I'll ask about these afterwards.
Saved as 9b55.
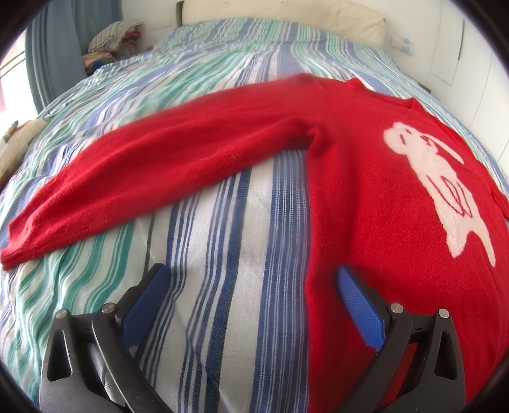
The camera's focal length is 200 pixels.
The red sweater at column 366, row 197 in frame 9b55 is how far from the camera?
0.114 metres
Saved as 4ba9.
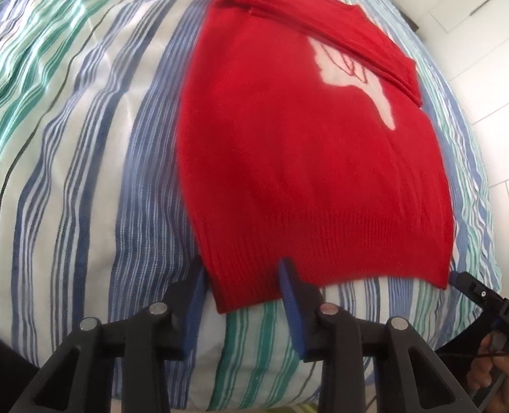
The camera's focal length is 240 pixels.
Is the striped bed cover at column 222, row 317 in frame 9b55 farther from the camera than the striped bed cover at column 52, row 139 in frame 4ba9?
No
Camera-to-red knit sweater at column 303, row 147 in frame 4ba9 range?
0.167 metres
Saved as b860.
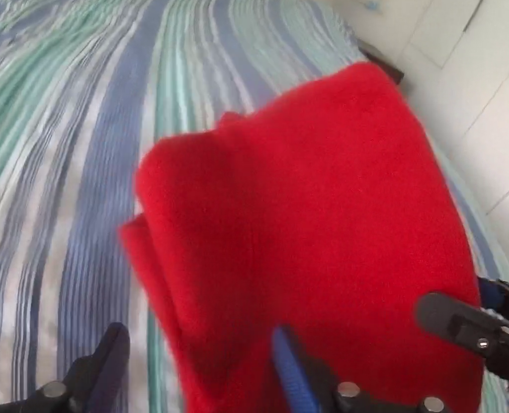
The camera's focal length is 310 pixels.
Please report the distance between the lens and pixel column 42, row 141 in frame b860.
0.256 metres
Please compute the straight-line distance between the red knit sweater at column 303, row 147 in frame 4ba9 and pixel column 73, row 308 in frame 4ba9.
0.176 metres
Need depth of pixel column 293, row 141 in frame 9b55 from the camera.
0.144 metres
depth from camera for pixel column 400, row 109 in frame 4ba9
0.263 metres
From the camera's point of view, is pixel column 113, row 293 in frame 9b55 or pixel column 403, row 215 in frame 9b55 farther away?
Pixel column 403, row 215 in frame 9b55
